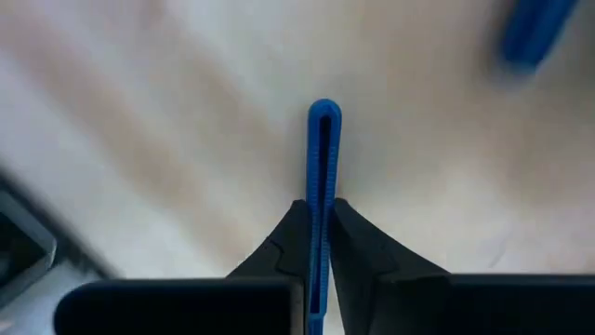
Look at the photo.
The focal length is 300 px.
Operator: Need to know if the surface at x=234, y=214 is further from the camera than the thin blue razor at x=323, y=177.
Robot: Yes.
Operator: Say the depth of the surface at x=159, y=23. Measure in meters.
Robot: 0.097 m.
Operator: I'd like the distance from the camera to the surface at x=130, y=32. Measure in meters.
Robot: 0.101 m.
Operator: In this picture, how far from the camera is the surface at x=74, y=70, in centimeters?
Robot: 11.5 cm.
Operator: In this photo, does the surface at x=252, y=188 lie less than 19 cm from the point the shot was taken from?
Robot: Yes.
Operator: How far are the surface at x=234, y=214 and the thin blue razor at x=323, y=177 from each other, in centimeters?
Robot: 4.5 cm.
